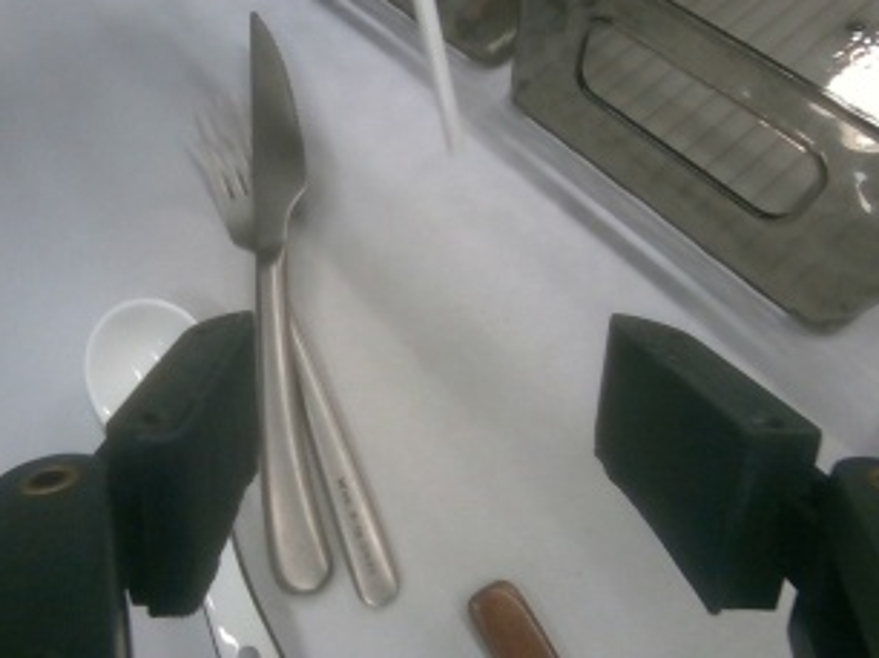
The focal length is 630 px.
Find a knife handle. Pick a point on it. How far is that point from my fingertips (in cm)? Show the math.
Where the fingertips would meet: pixel (422, 350), depth ≈ 11.2 cm
Knife handle: pixel (291, 512), depth ≈ 19.2 cm
Forward = object depth − fingertip depth = 19.2 − 11.2 = 8.0 cm
Right of the fingertips ≈ -3.4 cm
Down from the fingertips ≈ 5.5 cm
Total distance = √(forward² + right² + down²) = √(8.0² + (-3.4)² + 5.5²) = 10.3 cm
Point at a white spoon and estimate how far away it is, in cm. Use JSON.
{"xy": [139, 329], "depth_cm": 20.8}
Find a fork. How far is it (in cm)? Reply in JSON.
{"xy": [222, 153], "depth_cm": 26.4}
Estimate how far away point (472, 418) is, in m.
0.205
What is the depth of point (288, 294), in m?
0.221
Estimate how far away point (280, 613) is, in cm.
18.5
